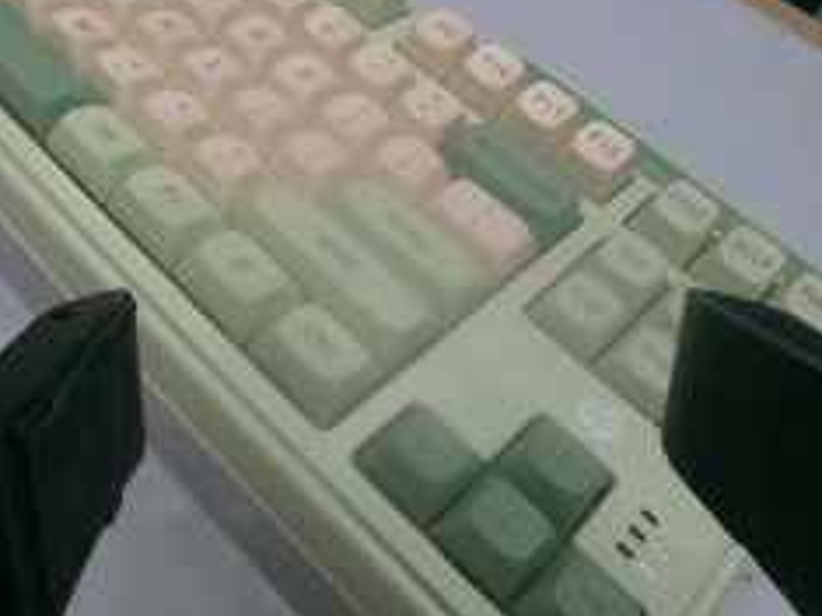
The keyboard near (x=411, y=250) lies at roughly 16.9 centimetres from the camera.
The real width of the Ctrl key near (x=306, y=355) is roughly 2.2 centimetres.
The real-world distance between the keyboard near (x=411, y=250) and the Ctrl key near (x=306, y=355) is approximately 3.9 centimetres.
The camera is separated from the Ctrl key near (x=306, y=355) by 14.7 centimetres.
